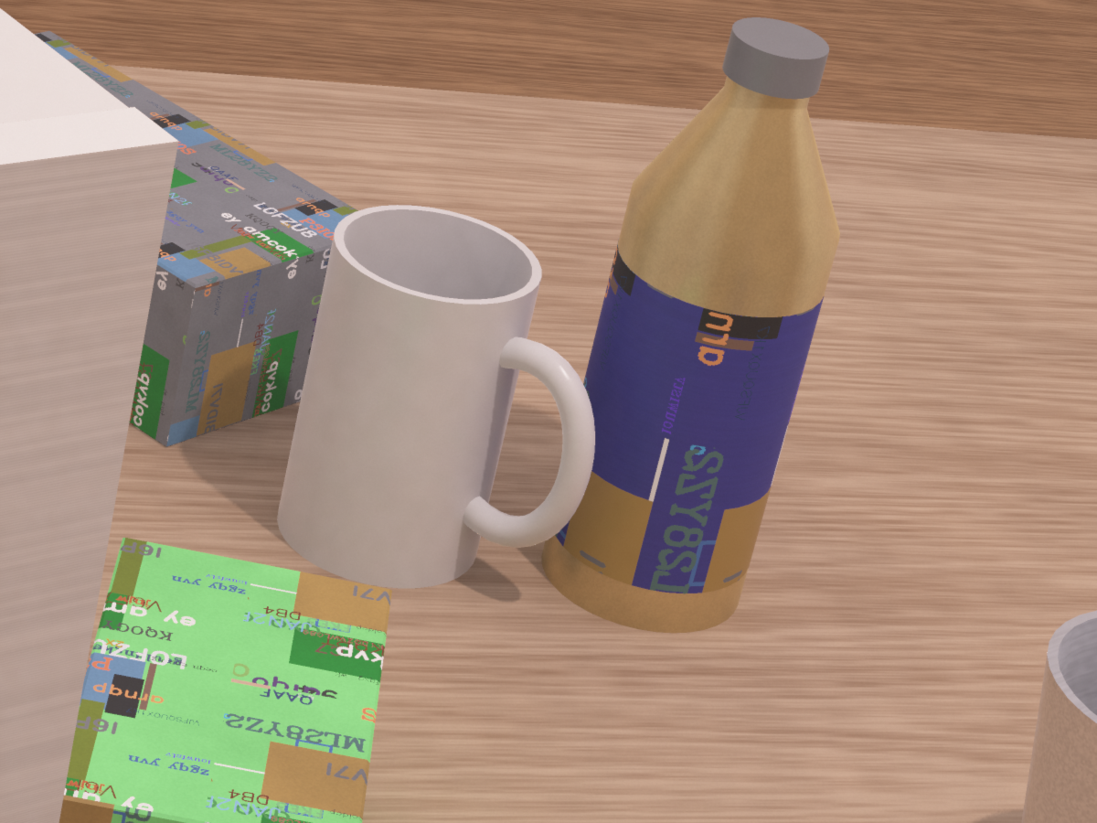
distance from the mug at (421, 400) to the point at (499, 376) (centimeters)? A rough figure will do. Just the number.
3
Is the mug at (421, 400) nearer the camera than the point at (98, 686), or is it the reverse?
point at (98, 686)
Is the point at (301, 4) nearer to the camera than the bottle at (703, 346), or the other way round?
bottle at (703, 346)
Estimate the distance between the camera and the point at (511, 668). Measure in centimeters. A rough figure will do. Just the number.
106
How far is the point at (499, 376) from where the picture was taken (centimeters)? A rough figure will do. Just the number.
106
